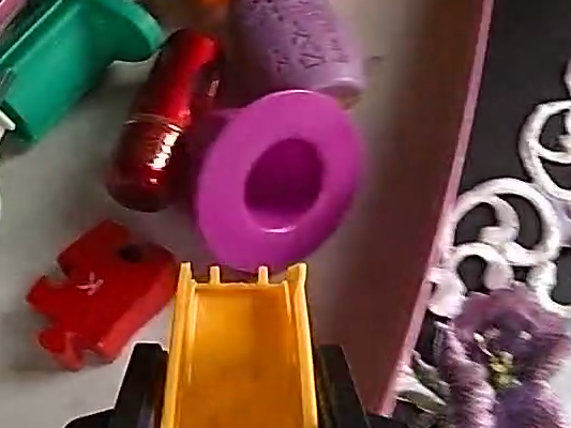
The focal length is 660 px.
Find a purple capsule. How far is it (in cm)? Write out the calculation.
Position in the image: (295, 40)
Endpoints: (231, 26), (352, 40)
Apparent size = sqrt((352 - 231)^2 + (40 - 26)^2) = 122 px
True size: about 4.5 cm
Distance from the camera = focal length * true size / apparent size = 660 * 4.5 / 122 = 24.3 cm
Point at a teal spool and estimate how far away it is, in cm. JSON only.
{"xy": [70, 50], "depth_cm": 23.9}
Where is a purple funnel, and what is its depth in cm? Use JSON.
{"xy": [279, 179], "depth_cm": 20.1}
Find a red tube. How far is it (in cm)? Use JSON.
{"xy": [166, 125], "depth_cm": 21.7}
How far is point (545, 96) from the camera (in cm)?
24.2
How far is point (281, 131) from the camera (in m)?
0.185
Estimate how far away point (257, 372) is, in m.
0.109
